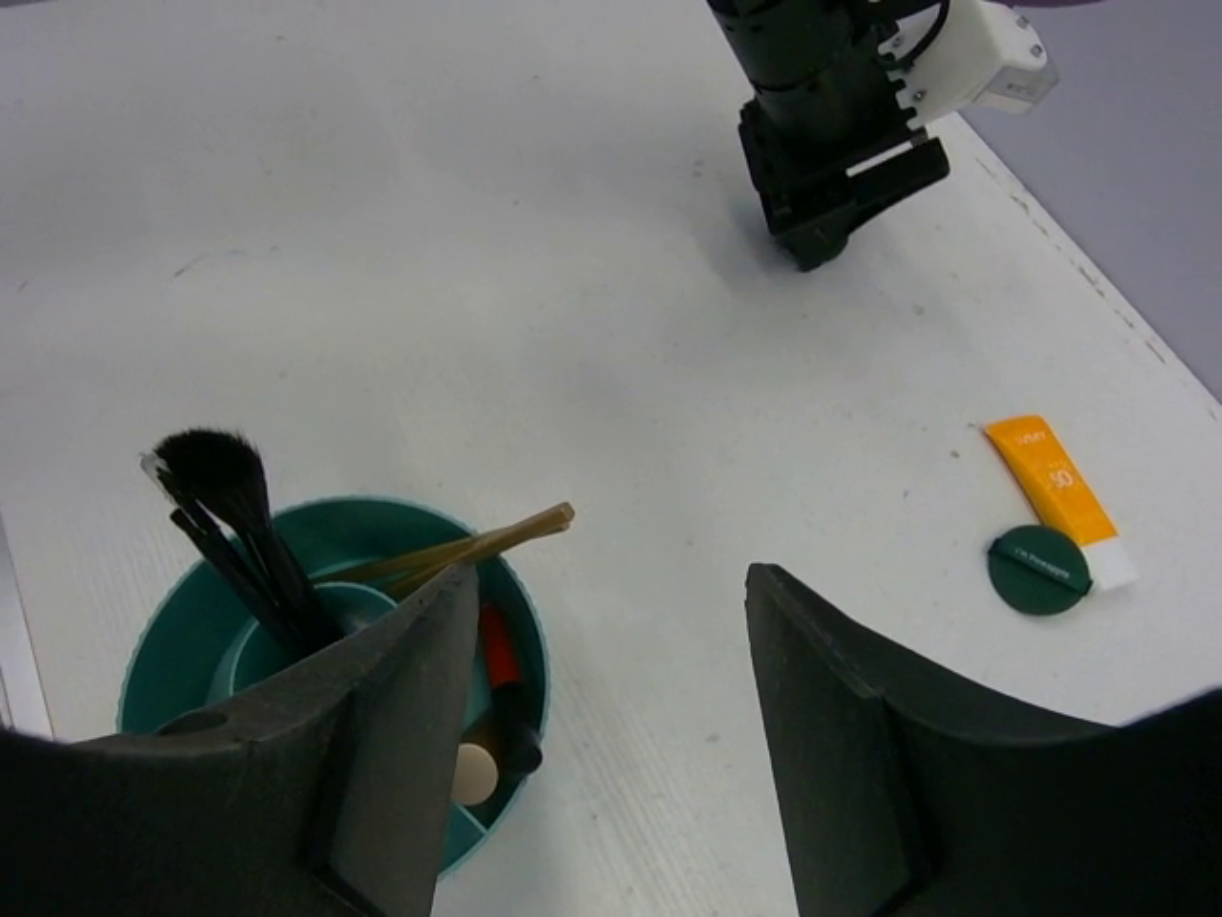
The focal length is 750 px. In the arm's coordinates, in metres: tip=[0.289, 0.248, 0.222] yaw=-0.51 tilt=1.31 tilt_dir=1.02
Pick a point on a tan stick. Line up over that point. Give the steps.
Tan stick: at (554, 520)
Spot straight below the gripper: (547, 735)
Error right in the image ≈ -0.006 m
Error up in the image ≈ 0.061 m
Image right, in the arm's axes = (cos(yaw), sin(yaw)) = (cos(-0.51), sin(-0.51)) = (0.873, -0.488)
Image up, in the arm's axes = (-sin(yaw), cos(yaw)) = (0.488, 0.873)
Move = error right × image right + error up × image up = -0.006 × (0.873, -0.488) + 0.061 × (0.488, 0.873) = (0.025, 0.056) m
Target = tip + move = (0.289, 0.248) + (0.025, 0.056) = (0.314, 0.304) m
Distance to move = √(0.025² + 0.056²) = 0.061 m
Lined up before the move (within 0.02 m)? 0.061 ≥ 0.02, so no
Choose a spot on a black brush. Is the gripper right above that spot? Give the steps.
Black brush: at (214, 467)
Spot straight below the gripper: (547, 735)
Error right in the image ≈ -0.104 m
Error up in the image ≈ 0.049 m
Image right, in the arm's axes = (cos(yaw), sin(yaw)) = (cos(-0.51), sin(-0.51)) = (0.873, -0.488)
Image up, in the arm's axes = (-sin(yaw), cos(yaw)) = (0.488, 0.873)
Move = error right × image right + error up × image up = -0.104 × (0.873, -0.488) + 0.049 × (0.488, 0.873) = (-0.067, 0.094) m
Target = tip + move = (0.289, 0.248) + (-0.067, 0.094) = (0.222, 0.342) m
Distance to move = √((-0.067)² + 0.094²) = 0.115 m
Lined up (within 0.02 m)? 0.115 ≥ 0.02, so no
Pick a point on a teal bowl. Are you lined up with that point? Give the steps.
Teal bowl: at (197, 639)
Spot straight below the gripper: (547, 735)
Error right in the image ≈ -0.146 m
Error up in the image ≈ 0.029 m
Image right, in the arm's axes = (cos(yaw), sin(yaw)) = (cos(-0.51), sin(-0.51)) = (0.873, -0.488)
Image up, in the arm's axes = (-sin(yaw), cos(yaw)) = (0.488, 0.873)
Move = error right × image right + error up × image up = -0.146 × (0.873, -0.488) + 0.029 × (0.488, 0.873) = (-0.113, 0.097) m
Target = tip + move = (0.289, 0.248) + (-0.113, 0.097) = (0.176, 0.345) m
Distance to move = √((-0.113)² + 0.097²) = 0.149 m
Lined up (within 0.02 m)? 0.149 ≥ 0.02, so no
